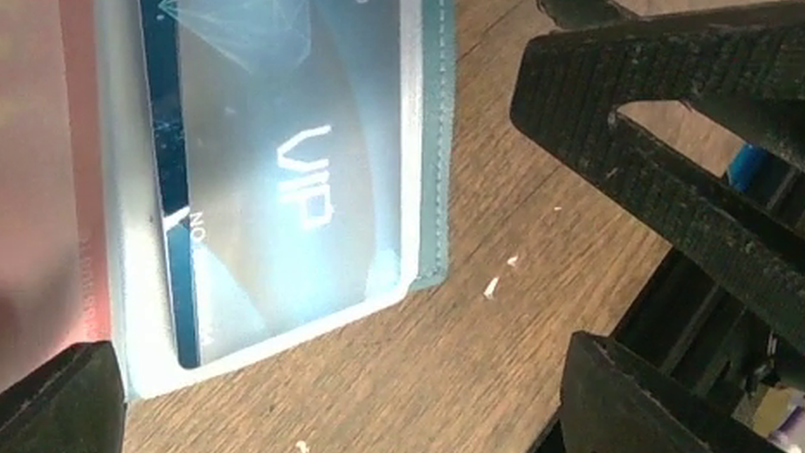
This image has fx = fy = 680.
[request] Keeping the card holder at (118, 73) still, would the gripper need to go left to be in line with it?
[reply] yes
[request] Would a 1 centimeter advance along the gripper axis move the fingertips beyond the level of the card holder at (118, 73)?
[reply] no
